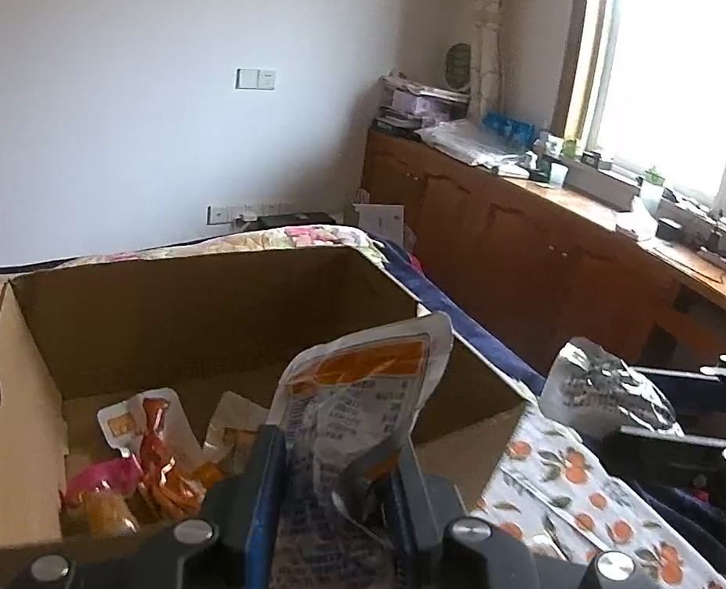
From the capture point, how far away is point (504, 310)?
5.622 feet

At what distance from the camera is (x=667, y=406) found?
0.160 metres

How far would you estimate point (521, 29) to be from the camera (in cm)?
181.3

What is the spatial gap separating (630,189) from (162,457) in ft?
5.768

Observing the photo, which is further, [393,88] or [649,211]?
[393,88]

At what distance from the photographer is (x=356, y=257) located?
17.03 inches

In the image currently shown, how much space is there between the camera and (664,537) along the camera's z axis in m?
0.328

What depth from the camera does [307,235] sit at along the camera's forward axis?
1377mm

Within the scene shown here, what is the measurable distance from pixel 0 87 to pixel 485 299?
2.016 m

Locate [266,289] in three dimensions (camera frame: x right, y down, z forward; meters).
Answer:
(-0.083, -0.004, 0.411)

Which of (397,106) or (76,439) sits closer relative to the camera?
(76,439)

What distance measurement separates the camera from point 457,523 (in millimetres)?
78

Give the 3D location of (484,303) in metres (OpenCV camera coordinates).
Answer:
(0.464, 0.030, 1.794)

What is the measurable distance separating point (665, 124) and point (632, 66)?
28.9 cm

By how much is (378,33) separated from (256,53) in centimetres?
60.1

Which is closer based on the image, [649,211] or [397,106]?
[649,211]

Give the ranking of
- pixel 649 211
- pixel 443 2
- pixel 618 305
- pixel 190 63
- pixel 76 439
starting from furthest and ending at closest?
pixel 443 2 > pixel 190 63 > pixel 649 211 > pixel 618 305 > pixel 76 439

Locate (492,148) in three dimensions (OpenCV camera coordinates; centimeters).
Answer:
(51.1, -57.5, 178.2)

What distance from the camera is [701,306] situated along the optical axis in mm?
1113

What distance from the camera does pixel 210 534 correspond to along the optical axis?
0.074 meters

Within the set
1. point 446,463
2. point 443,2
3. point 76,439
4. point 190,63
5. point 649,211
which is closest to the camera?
point 446,463

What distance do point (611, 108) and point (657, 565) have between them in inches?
76.06

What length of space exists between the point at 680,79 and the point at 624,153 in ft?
1.365
